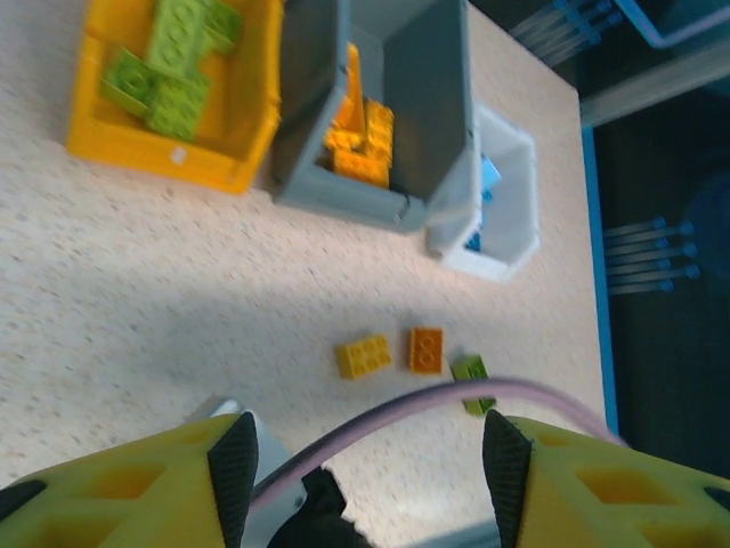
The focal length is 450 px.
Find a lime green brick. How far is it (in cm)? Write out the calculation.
Position in the image: (128, 82)
Opposite edges: (118, 105), (144, 63)
Span in the image = sqrt((144 - 118)^2 + (105 - 63)^2) = 49 px
Physical span ≈ 3.6 cm
Distance = focal length * physical span / span in the image = 450 * 3.6 / 49 = 33.1 cm
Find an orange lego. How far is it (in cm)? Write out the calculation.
Position in the image: (427, 339)
Opposite edges: (426, 328), (426, 373)
Span in the image = 373 - 328 = 45 px
Physical span ≈ 4.7 cm
Distance = focal length * physical span / span in the image = 450 * 4.7 / 45 = 47.0 cm
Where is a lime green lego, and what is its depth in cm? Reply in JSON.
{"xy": [178, 102], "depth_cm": 33.0}
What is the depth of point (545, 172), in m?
0.720
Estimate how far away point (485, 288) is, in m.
0.572
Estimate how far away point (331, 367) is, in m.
0.408
